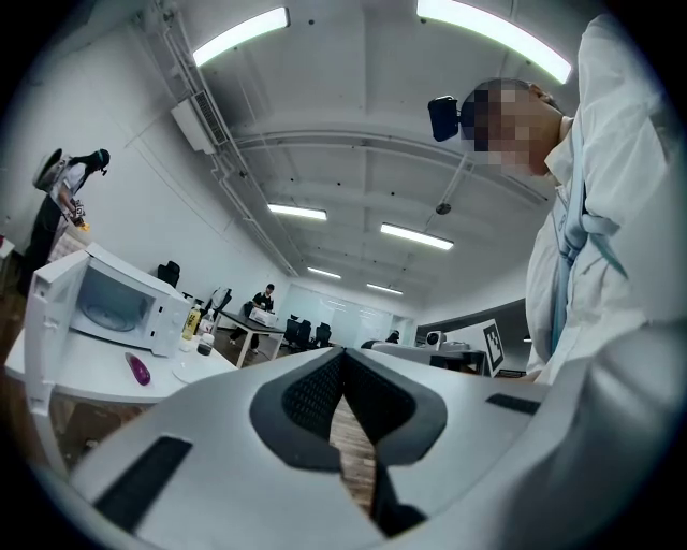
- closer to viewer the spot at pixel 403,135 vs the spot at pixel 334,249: The spot at pixel 403,135
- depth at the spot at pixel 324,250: 20 ft
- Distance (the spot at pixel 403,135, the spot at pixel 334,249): 14 ft
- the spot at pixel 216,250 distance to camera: 10 ft
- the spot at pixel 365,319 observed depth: 19 ft
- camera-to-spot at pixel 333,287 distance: 20 ft
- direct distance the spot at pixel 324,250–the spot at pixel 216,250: 12 ft
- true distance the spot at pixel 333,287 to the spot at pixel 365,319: 6 ft
